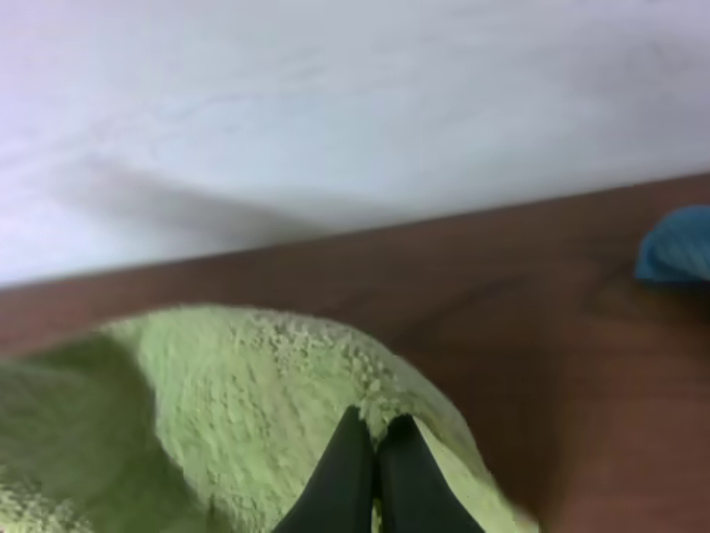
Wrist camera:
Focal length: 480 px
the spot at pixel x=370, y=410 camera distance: 9.0 cm
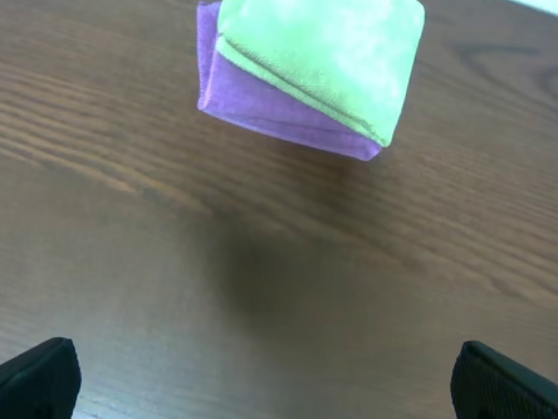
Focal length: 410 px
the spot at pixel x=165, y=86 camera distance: 35.1 cm
